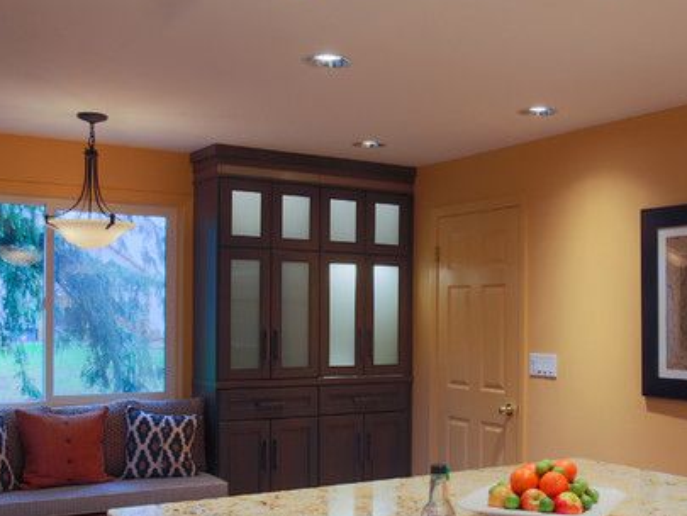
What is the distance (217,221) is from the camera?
534 centimetres

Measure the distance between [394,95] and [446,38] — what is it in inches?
34.5

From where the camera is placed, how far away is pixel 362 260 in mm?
5766

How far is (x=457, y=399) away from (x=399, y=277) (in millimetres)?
933

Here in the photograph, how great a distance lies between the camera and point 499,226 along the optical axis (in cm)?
520

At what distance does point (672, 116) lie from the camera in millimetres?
4126

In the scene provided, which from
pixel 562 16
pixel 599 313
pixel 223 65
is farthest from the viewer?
pixel 599 313

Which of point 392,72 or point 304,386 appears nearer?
point 392,72

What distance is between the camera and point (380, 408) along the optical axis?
18.9ft

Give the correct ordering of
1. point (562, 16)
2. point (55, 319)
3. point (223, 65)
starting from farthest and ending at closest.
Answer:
point (55, 319) > point (223, 65) > point (562, 16)

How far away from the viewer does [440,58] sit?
3461mm

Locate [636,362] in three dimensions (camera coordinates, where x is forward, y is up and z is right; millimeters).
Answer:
(4238, -508, 1430)

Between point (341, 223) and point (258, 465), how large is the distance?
1.58m

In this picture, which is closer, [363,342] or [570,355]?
[570,355]

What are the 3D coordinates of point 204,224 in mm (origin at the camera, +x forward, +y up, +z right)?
(5512, 185, -811)

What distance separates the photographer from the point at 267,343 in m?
5.43

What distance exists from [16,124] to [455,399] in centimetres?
290

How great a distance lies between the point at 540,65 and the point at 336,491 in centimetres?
184

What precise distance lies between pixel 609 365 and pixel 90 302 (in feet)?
9.85

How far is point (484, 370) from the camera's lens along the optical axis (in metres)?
5.25

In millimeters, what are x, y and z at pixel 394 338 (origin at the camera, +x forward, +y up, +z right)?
(5882, -535, 345)

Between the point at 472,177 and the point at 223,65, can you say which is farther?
the point at 472,177

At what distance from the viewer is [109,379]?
5461 millimetres
